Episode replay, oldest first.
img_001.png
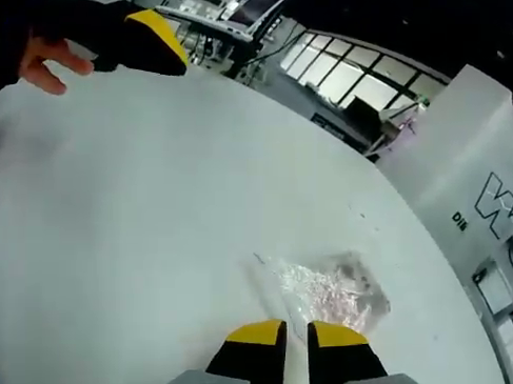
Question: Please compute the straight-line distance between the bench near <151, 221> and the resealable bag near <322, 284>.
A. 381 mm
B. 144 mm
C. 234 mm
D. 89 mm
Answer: B

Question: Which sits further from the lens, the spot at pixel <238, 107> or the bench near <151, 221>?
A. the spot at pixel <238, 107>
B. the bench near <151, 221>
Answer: A

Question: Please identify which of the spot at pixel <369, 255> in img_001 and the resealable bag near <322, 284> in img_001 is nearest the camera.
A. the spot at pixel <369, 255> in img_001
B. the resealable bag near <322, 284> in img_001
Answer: B

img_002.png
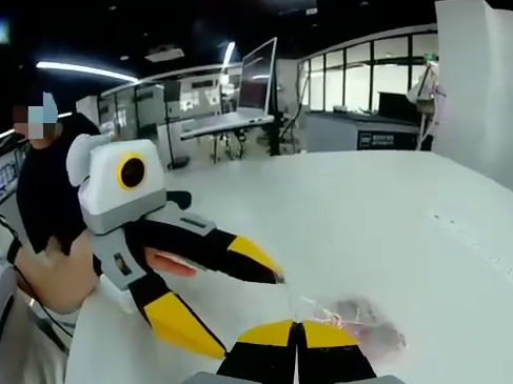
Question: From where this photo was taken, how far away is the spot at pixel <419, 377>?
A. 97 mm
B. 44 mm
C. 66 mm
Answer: A

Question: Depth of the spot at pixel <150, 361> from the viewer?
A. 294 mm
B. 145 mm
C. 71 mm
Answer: B

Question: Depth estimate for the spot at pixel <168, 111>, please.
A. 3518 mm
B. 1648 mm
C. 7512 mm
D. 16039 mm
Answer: A

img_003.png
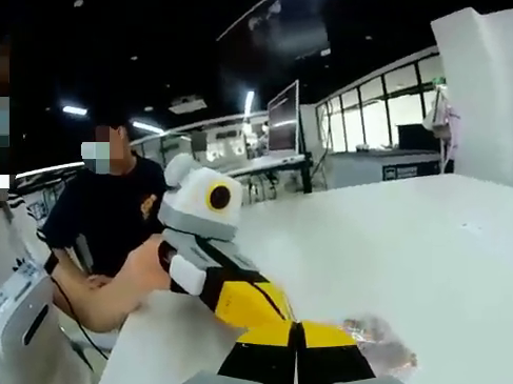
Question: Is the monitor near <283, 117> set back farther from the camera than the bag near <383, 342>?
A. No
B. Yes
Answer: B

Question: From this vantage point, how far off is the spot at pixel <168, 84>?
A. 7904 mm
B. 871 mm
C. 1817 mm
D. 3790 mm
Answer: D

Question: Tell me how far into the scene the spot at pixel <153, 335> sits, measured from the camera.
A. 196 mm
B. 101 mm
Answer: A

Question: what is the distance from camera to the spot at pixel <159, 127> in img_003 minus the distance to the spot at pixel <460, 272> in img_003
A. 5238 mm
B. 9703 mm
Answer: A

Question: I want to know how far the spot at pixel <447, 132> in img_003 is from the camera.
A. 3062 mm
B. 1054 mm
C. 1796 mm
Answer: C

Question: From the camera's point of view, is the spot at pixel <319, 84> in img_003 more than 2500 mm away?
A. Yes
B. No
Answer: A

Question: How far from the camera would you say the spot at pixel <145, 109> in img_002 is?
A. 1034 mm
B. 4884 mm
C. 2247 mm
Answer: B

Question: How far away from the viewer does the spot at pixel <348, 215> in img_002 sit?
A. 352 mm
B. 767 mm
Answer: A

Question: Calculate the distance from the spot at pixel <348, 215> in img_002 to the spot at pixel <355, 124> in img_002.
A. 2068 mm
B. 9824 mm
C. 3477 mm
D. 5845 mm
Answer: A

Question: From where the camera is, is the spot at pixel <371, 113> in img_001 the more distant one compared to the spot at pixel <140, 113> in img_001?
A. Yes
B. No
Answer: A

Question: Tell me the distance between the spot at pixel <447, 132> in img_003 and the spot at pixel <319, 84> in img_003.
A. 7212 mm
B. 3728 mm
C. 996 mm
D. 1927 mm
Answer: B

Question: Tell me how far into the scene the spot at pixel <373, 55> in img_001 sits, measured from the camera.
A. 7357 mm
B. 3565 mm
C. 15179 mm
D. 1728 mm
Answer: B

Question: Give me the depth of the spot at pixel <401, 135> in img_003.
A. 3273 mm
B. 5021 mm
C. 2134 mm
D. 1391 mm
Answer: A

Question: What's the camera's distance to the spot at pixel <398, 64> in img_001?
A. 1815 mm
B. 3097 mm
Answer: B

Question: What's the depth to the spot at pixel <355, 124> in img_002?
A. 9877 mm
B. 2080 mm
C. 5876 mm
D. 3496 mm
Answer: B

